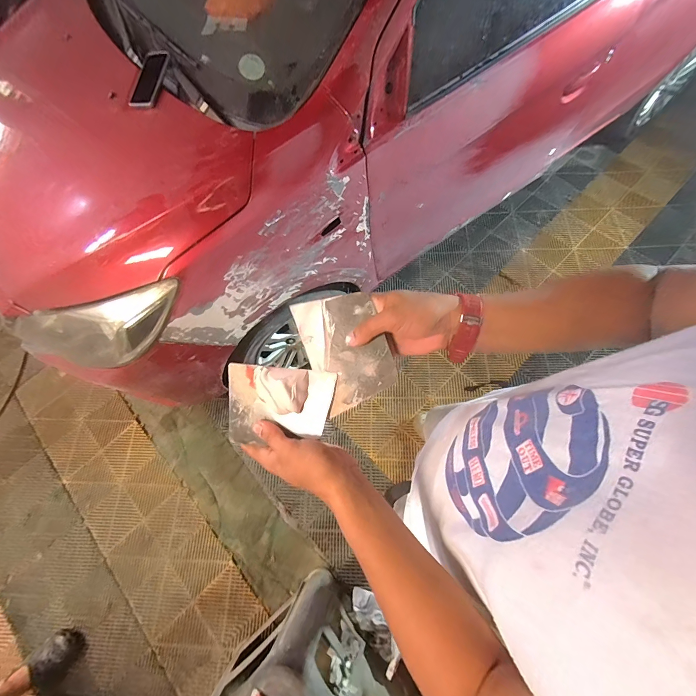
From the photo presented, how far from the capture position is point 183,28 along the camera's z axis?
0.989 metres

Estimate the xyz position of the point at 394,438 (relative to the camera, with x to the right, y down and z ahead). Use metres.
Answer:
(0.207, 0.408, 1.465)

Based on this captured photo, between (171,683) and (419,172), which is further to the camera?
(171,683)

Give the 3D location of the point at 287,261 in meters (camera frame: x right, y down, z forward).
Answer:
(-0.176, -0.250, 0.941)

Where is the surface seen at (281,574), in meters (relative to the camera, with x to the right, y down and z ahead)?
(-0.264, 0.904, 1.301)

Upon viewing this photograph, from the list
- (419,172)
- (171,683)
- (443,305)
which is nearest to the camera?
(443,305)

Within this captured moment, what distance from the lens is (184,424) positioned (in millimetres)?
1578

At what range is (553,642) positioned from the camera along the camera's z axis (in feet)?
0.669

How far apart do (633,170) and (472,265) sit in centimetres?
113.5

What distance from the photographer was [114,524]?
1.399 metres

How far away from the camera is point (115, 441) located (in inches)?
60.38

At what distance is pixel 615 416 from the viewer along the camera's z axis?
9.56 inches

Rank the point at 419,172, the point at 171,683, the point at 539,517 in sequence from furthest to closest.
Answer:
the point at 171,683, the point at 419,172, the point at 539,517

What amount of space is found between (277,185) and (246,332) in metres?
0.444

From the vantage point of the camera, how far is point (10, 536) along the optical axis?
54.94 inches

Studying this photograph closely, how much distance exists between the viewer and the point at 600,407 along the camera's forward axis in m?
0.258

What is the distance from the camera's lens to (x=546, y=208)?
1.825 meters

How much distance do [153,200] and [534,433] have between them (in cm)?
89.4

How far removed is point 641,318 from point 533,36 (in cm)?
100.2

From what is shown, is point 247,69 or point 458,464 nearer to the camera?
point 458,464

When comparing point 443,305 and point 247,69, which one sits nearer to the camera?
point 443,305

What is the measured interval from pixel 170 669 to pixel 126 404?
3.545 ft

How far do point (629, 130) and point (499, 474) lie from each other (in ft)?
8.580
